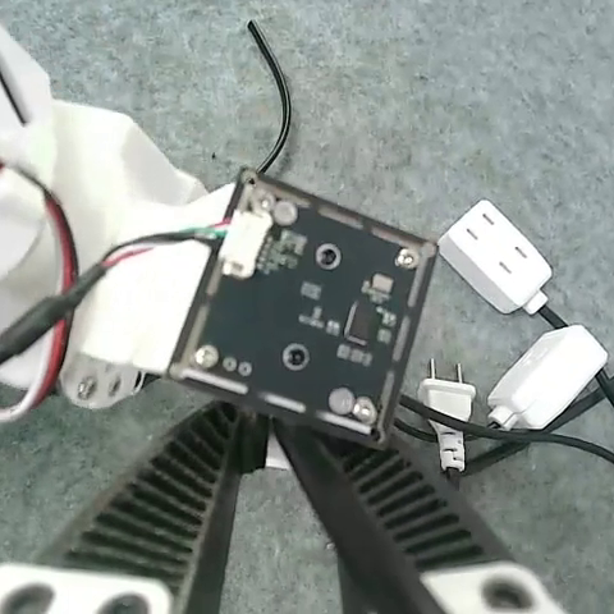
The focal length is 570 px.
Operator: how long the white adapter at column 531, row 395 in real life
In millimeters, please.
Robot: 56
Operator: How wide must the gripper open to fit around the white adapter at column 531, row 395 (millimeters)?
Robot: 29
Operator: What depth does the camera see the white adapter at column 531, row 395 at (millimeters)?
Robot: 241
